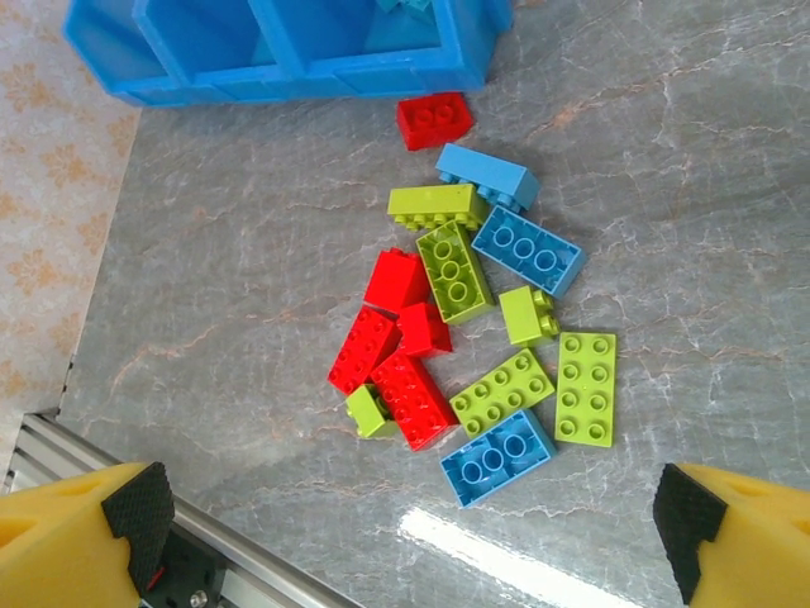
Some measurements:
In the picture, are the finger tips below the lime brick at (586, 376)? yep
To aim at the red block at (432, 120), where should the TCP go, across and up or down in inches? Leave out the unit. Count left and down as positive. (-0.6, -1.3)
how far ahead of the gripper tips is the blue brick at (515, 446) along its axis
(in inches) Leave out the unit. 6.2
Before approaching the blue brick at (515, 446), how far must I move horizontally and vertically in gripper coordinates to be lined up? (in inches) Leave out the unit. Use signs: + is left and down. (-2.5, 5.3)
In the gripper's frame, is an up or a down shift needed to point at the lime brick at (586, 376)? down
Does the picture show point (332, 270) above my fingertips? yep
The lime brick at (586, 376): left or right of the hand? right
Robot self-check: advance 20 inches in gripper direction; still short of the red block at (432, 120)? nope
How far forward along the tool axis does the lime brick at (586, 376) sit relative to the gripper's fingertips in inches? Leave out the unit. 6.7
